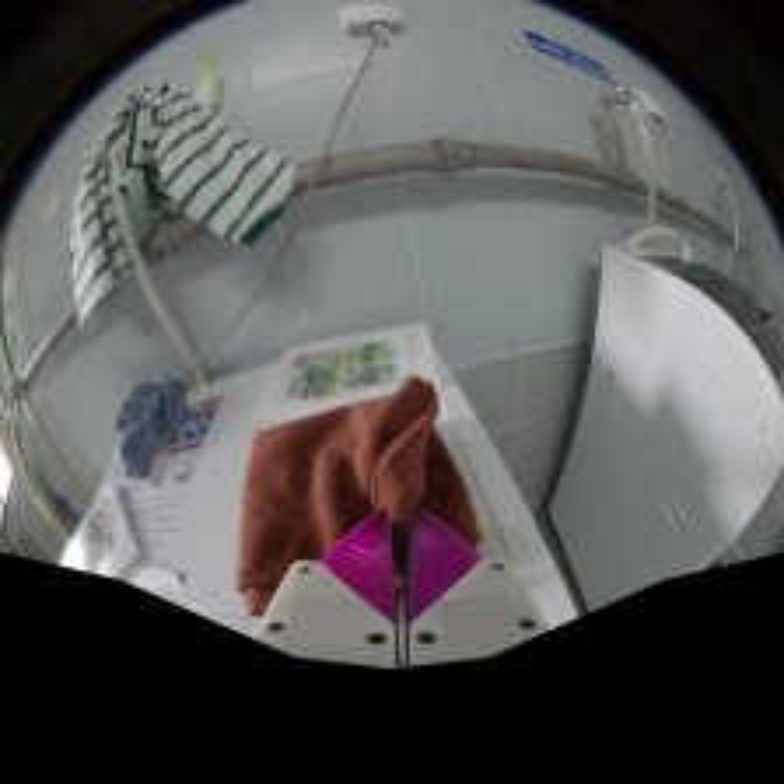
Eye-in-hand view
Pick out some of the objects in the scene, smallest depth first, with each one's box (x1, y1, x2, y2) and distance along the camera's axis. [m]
gray pipe: [21, 133, 732, 385], 0.284 m
blue-gray cloth: [116, 378, 186, 480], 0.371 m

